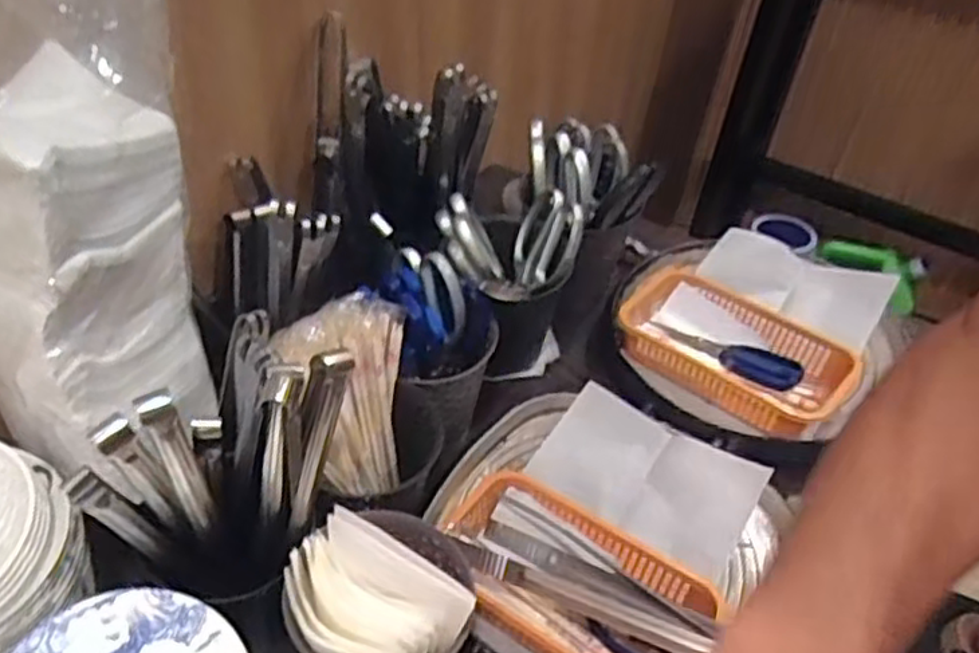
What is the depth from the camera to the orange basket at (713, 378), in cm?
88.4
